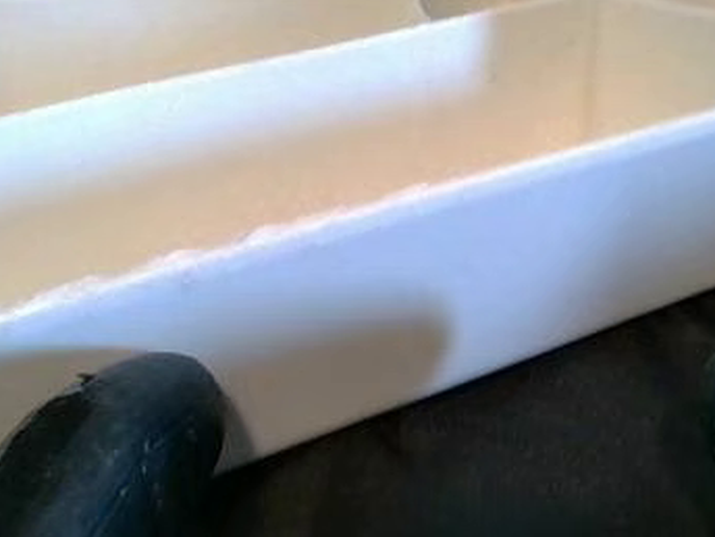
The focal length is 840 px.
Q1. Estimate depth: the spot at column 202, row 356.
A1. Close to 99 mm.

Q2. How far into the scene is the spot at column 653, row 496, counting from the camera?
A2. 109 mm, roughly.

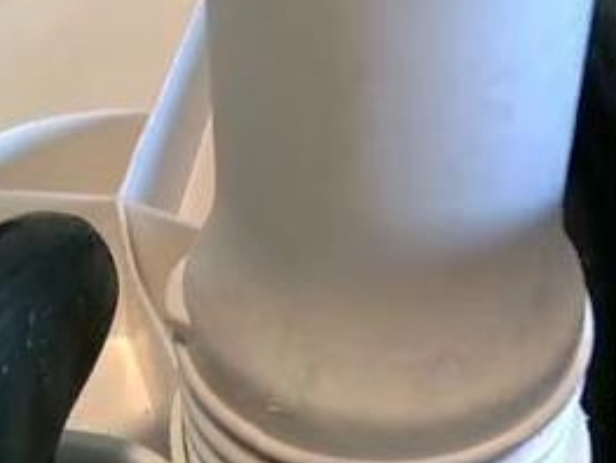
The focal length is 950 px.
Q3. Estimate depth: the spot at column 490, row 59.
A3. Close to 72 mm.

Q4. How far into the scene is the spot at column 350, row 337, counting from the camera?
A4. 86 mm, roughly.

